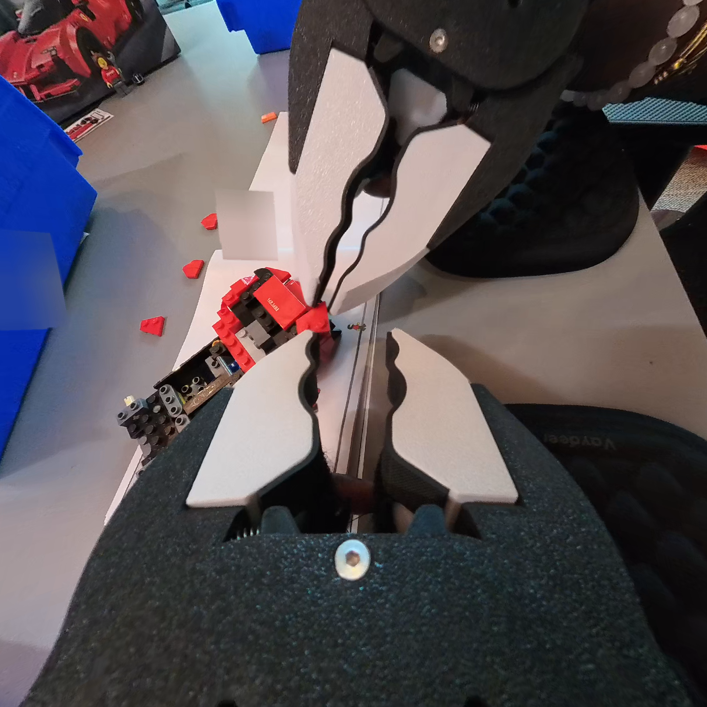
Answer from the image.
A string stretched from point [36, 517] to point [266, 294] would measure 18.3 centimetres.
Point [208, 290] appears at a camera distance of 21.3 centimetres.
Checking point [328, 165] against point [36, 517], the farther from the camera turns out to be point [36, 517].
